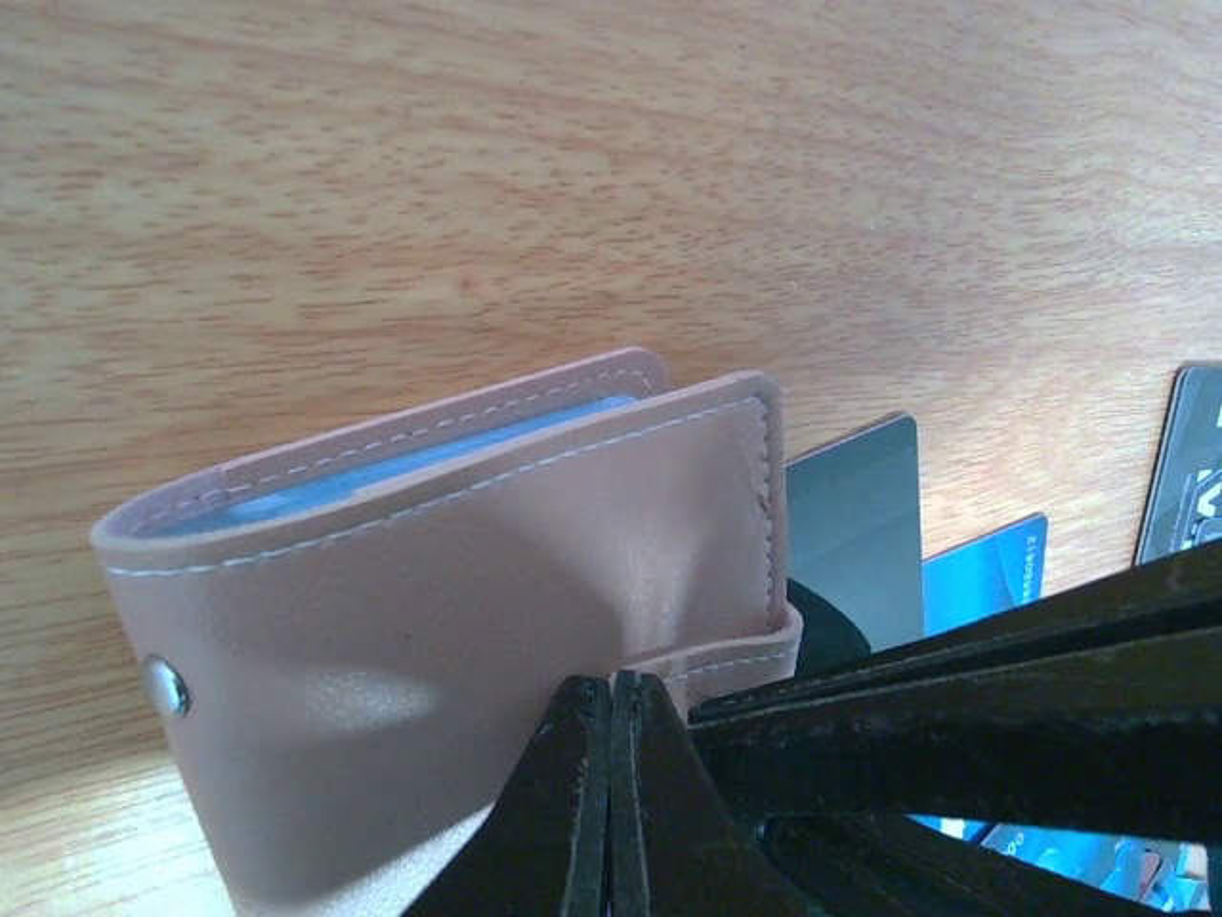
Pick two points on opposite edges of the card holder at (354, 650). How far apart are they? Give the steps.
Real size ≈ 8.1 cm
Edges: (169, 738), (784, 518)
Size in pixels = sqrt((784 - 169)^2 + (738 - 518)^2) = 653 px
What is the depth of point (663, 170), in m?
0.10
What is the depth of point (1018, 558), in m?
0.17
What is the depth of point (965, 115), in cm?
12.7
